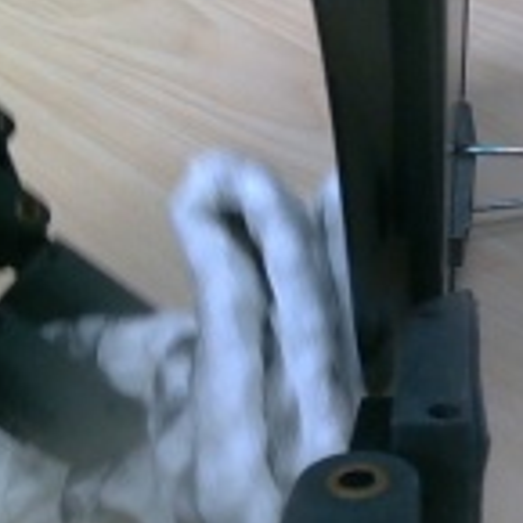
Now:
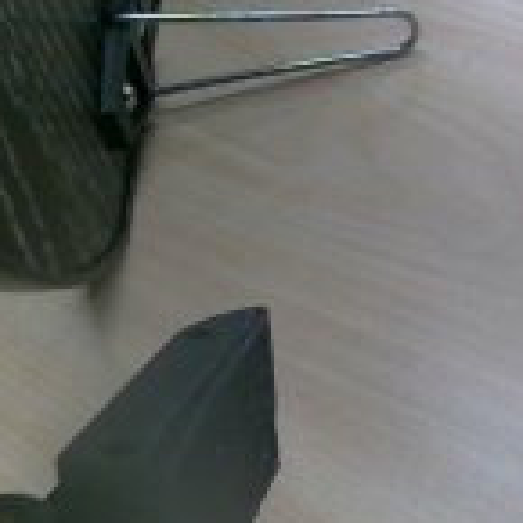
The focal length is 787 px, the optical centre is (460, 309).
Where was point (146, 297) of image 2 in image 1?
hidden
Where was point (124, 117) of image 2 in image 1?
[463, 239]
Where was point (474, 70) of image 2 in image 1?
out of view
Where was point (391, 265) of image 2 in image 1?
out of view
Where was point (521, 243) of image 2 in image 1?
out of view
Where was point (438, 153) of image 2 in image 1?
out of view
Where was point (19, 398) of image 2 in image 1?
hidden
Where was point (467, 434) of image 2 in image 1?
out of view
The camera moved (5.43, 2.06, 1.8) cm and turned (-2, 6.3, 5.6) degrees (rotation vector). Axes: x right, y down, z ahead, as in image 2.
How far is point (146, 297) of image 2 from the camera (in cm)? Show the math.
In image 1: hidden, so can't triangulate
Depth ≈ 17.3 cm
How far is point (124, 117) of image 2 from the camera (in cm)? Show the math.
In image 1: (463, 239)
Lens distortion: small
Without the rotation = (463, 239) rotated by (2, -6.3, -5.6) degrees = (368, 215)
Parallax in x = 368 - 124 = 244 px
Pixels from centre = 368 - 460 = -92 px
Depth = (focal length × move right - pixels from centre × move ahead) / parallax = (787 × 5.43 - (-92) × 1.8) / 244 = (4273.41 - (-165.6)) / 244 = 4439.01 / 244 = 18.2 cm
